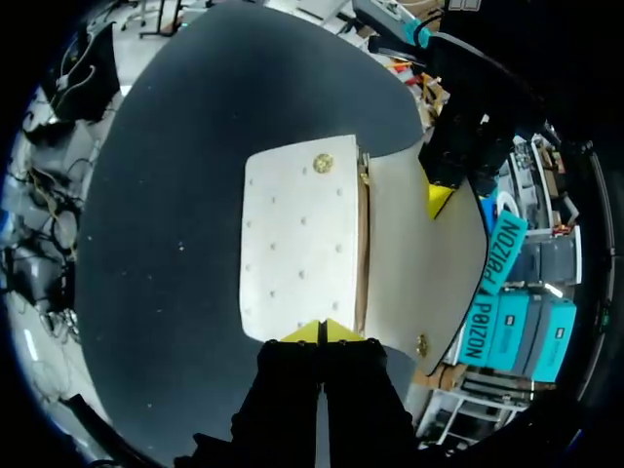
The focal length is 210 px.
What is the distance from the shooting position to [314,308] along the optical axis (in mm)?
183

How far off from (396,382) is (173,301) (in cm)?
51.2

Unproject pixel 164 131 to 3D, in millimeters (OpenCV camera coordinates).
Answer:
(-204, -144, 178)

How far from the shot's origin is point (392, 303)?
18.1 centimetres

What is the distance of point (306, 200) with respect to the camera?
192mm

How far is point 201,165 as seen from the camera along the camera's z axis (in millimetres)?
211

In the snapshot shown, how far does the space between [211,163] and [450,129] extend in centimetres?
25.1

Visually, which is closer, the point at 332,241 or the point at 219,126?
the point at 332,241

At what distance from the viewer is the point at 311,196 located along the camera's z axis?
19.0 cm

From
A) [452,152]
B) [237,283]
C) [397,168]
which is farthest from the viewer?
[237,283]

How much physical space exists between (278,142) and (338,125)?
0.445ft

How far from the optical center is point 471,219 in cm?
9.8

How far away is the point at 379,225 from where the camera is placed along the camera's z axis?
199 mm

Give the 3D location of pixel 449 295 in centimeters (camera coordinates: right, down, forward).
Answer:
(8.1, 3.4, 11.2)

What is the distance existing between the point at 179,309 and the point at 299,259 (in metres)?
0.158

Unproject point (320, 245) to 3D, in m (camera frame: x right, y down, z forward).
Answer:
(-0.002, 0.002, 0.184)

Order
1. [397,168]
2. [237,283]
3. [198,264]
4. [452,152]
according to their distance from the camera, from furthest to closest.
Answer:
[237,283] → [198,264] → [397,168] → [452,152]

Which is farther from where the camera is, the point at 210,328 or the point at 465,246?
the point at 210,328

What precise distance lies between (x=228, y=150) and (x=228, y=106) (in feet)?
0.248

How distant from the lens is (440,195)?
119 millimetres

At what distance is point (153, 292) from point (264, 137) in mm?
248

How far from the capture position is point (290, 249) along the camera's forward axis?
0.646 ft

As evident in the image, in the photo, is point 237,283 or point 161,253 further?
point 237,283
